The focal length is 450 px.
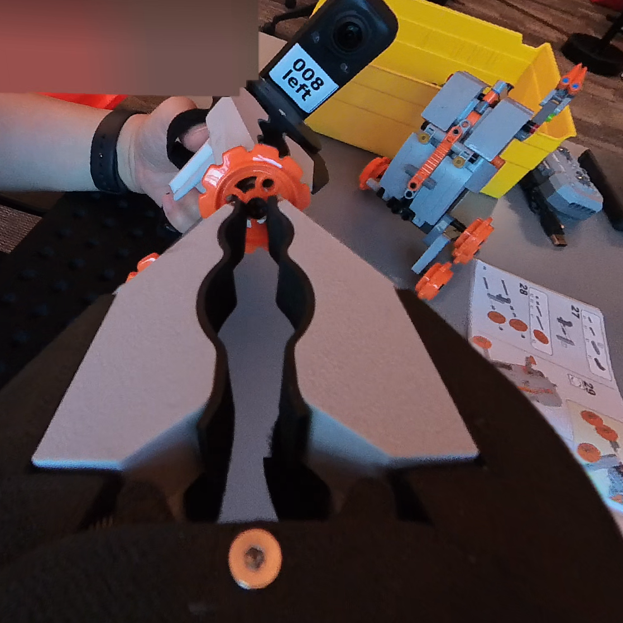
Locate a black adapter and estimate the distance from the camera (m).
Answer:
(619, 191), 0.555 m

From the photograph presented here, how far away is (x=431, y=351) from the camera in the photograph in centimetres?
8.6

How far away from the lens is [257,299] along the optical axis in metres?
0.356

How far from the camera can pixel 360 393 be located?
0.257ft

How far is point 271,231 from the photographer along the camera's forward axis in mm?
122

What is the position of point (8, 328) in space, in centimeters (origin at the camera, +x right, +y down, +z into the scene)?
(-19.0, 0.9, 26.4)

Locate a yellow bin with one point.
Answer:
[452, 69]

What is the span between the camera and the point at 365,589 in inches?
2.11

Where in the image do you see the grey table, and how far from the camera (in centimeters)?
[354, 220], 43.4 centimeters

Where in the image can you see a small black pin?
(255,206)

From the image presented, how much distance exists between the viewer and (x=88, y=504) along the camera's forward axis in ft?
0.198

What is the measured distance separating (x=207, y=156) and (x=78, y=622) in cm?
18.3

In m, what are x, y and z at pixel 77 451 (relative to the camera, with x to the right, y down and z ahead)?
(-0.035, 0.020, 0.066)

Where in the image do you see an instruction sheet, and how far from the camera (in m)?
[550,360], 0.407 m

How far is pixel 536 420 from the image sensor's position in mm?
78

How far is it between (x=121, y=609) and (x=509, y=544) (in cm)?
4.6

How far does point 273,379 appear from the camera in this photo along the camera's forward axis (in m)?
0.326

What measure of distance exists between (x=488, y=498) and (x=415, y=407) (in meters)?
0.015
